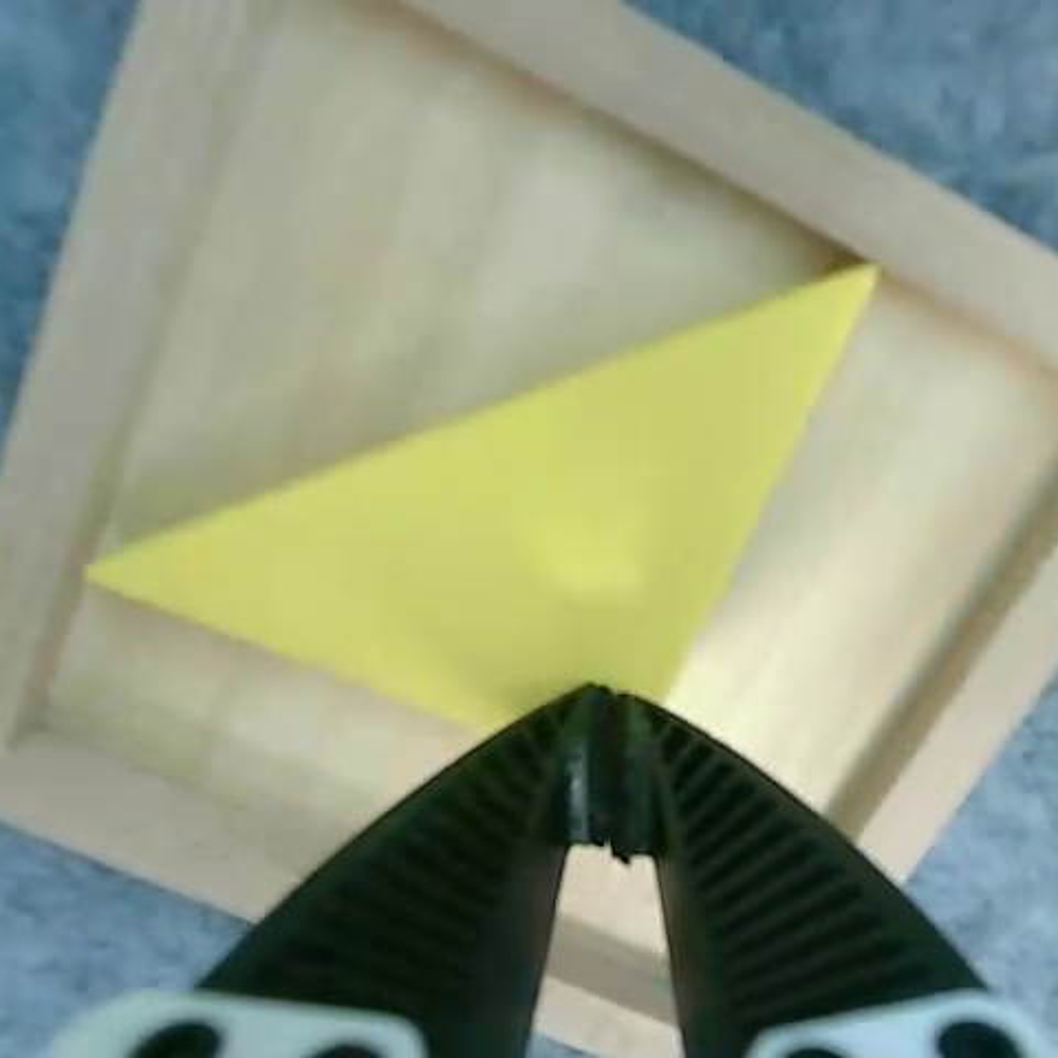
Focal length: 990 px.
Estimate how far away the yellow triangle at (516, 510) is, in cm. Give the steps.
Actual size ≈ 3.5 cm
Endpoints: (478, 411), (581, 681)
Size in the image = √((581 - 478)² + (681 - 411)²) = 289 px
Depth = focal length · actual size / size in the image = 990 · 3.5 / 289 = 12.0 cm
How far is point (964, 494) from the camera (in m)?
0.123
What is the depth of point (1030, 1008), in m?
0.149
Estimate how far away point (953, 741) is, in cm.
12.6
